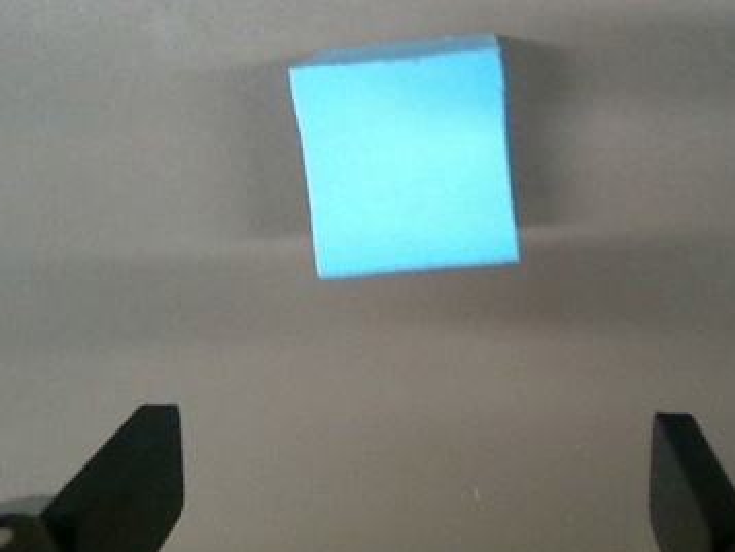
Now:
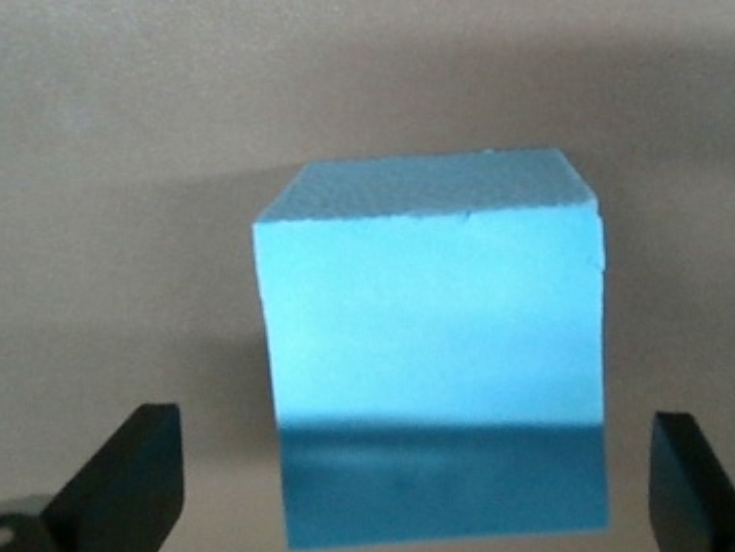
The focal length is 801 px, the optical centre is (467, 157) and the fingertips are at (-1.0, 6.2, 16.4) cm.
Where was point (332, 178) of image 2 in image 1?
[339, 52]
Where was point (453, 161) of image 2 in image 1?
[421, 42]
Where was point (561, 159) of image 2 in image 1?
[490, 36]
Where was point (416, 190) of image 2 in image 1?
[390, 51]
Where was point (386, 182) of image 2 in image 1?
[373, 51]
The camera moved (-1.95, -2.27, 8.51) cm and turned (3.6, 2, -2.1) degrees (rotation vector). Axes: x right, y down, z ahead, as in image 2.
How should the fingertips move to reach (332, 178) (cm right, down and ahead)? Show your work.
In image 1: (339, 52)
Lens distortion: small
With the camera's turn undone = (339, 52) rotated by (-3.6, -2, 2.1) degrees = (314, 97)
Disparity in y = 97 - 178 = -81 px
Pixels from centre = 97 - 157 = -60 px
Depth = (focal length * move down - pixels from centre * move ahead) / disparity = (801 * (-2.27) - (-60) * 8.51) / (-81) = (-1818.27 - (-510.6)) / (-81) = -1307.67 / (-81) = 16.1 cm
Right of the camera = (x - centre x) * depth / focal length = (332 - 467) * 16.1 / 801 = -2.7 cm
Down from the camera = (y - centre y) * depth / focal length = (178 - 157) * 16.1 / 801 = 0.4 cm
Offset = (right, down, depth) - fingertips = (-2.7, 0.4, 16.1) - (-1.0, 6.2, 16.4) = (-1.7, -5.8, -0.3) cm
Between the fingers? no
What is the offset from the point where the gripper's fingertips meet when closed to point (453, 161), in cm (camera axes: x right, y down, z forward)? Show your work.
In image 1: (421, 42)
Lens distortion: small
With the camera's turn undone = (421, 42) rotated by (-3.6, -2, 2.1) degrees = (397, 91)
Disparity in y = 91 - 161 = -70 px
Pixels from centre = 91 - 157 = -66 px
Depth = (focal length * move down - pixels from centre * move ahead) / disparity = (801 * (-2.27) - (-66) * 8.51) / (-70) = (-1818.27 - (-561.66)) / (-70) = -1256.61 / (-70) = 18.0 cm
Right of the camera = (x - centre x) * depth / focal length = (453 - 467) * 18.0 / 801 = -0.3 cm
Down from the camera = (y - centre y) * depth / focal length = (161 - 157) * 18.0 / 801 = 0.1 cm
Offset = (right, down, depth) - fingertips = (-0.3, 0.1, 18.0) - (-1.0, 6.2, 16.4) = (0.7, -6.1, 1.6) cm
Between the fingers? no
